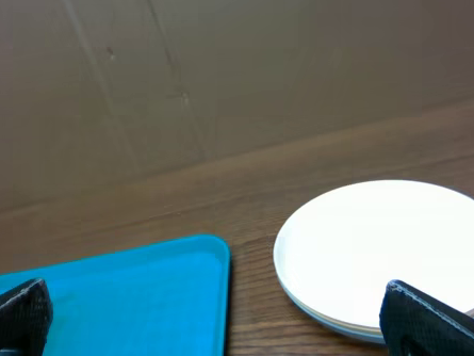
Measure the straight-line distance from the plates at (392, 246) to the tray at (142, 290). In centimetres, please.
around 26.1 cm
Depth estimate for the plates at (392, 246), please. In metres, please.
around 0.332 m
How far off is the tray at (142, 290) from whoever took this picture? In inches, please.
around 15.0 in
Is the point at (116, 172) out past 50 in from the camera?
no
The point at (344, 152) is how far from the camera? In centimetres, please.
around 52.8 cm
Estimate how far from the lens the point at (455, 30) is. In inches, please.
around 20.2 in
